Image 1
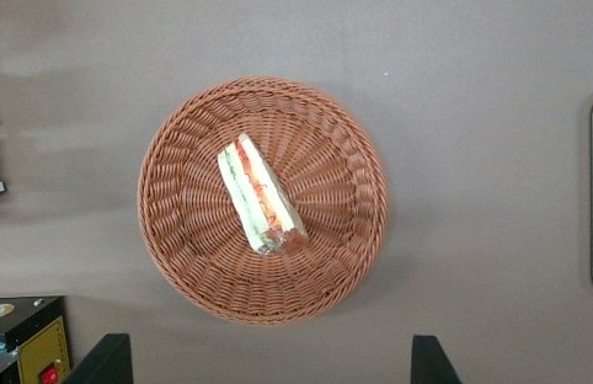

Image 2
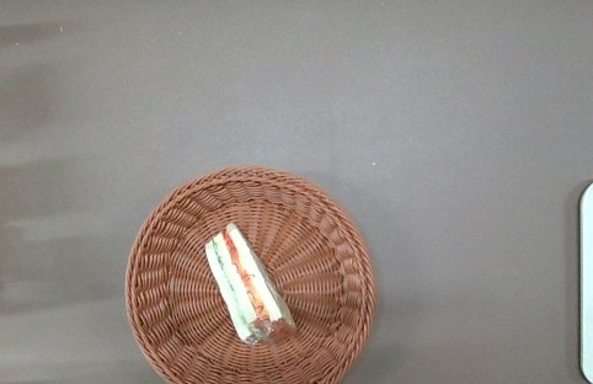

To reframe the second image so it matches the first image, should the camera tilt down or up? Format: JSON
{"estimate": "down"}
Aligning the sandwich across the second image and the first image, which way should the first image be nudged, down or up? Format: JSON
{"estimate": "down"}
